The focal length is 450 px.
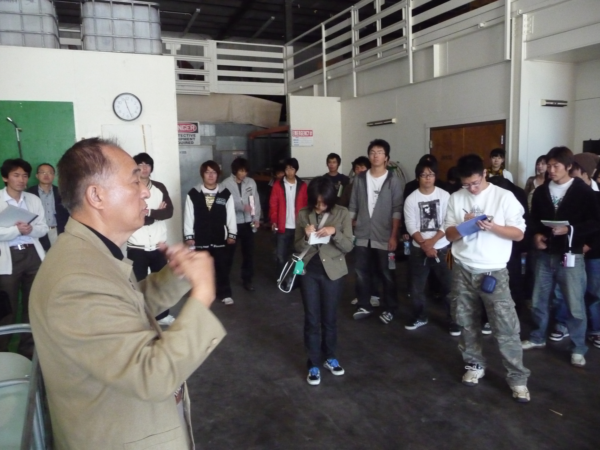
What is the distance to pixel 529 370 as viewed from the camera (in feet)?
10.7

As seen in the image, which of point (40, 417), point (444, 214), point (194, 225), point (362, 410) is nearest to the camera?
point (40, 417)

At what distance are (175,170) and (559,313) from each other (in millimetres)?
4554

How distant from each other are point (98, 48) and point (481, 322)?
202 inches

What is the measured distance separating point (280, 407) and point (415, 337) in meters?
1.61

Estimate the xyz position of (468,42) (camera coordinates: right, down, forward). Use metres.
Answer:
(2.31, -2.50, 6.20)

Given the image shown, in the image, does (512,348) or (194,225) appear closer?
(512,348)

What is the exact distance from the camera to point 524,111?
547 centimetres

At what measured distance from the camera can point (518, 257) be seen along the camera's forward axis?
425cm

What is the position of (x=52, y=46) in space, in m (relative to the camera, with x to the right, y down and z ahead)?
(-2.92, -2.11, 5.32)

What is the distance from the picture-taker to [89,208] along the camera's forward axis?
1.21 metres

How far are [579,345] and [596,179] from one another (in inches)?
61.2

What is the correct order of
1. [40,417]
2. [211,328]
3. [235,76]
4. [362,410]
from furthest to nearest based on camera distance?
[235,76] > [362,410] > [40,417] > [211,328]

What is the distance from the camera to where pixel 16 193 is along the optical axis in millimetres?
3816

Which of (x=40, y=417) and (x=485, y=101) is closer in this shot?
(x=40, y=417)

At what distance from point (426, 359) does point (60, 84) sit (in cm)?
491

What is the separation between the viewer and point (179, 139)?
1009 cm

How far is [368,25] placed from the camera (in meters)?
8.32

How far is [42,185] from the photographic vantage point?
15.4 feet

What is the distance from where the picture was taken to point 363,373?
3438mm

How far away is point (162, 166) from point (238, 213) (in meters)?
1.20

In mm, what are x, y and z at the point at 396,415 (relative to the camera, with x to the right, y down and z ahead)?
(610, 1207, 2867)

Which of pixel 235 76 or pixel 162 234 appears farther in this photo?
pixel 235 76
